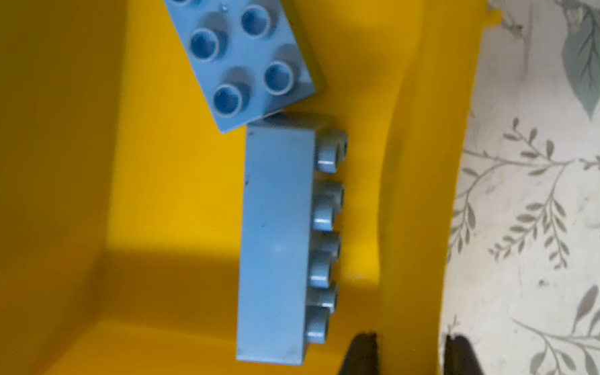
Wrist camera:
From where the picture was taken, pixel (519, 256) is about 15.7 cm away.
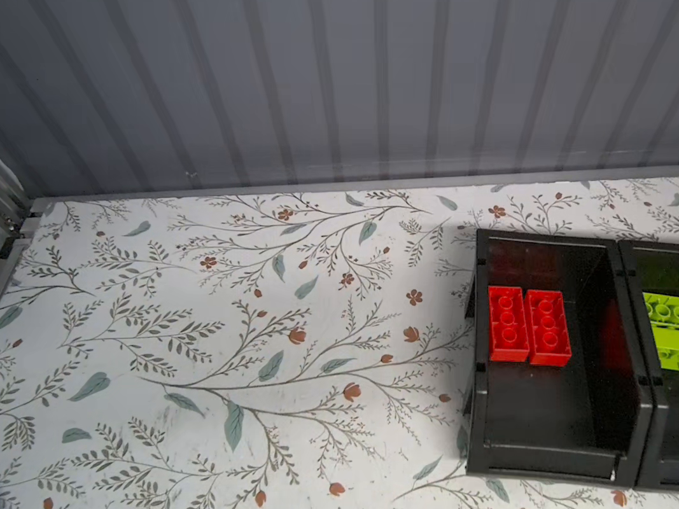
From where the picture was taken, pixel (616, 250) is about 32.7 cm away.
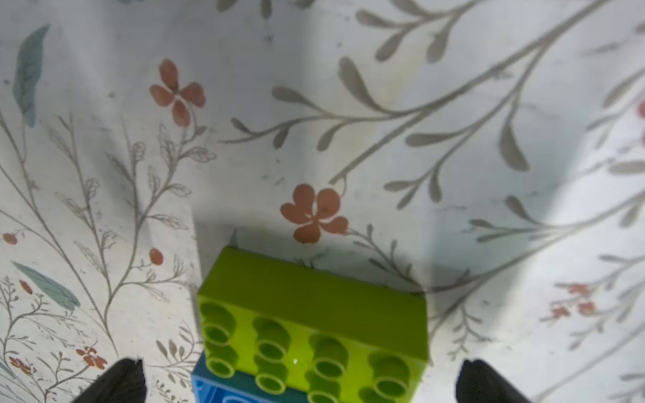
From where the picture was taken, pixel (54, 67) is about 9.0 cm away.
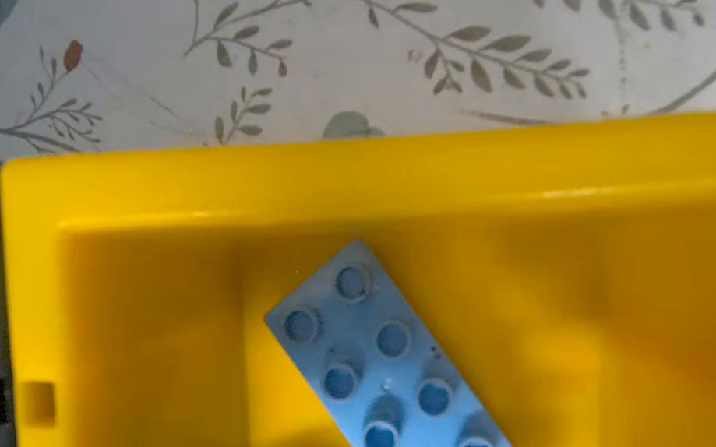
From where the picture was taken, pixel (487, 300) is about 14.3 cm away.
